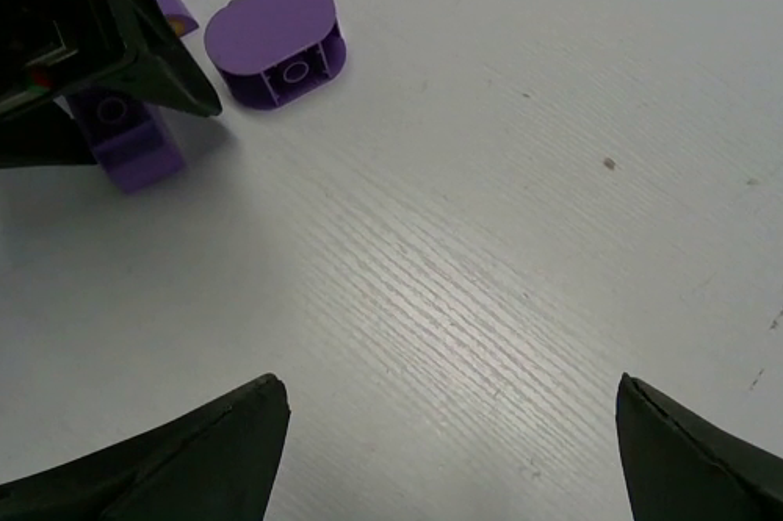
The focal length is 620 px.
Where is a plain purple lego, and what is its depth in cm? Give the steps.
Location: (276, 47)
Opposite edges: (220, 71), (335, 14)
Span in pixels = √((335 - 220)² + (71 - 14)²) = 128 px
Physical span ≈ 5.9 cm
Distance from the camera = focal length × physical span / span in pixels = 620 × 5.9 / 128 = 28.6 cm
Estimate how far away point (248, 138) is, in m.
0.304
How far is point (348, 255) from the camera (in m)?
0.295
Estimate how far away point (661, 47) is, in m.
0.325
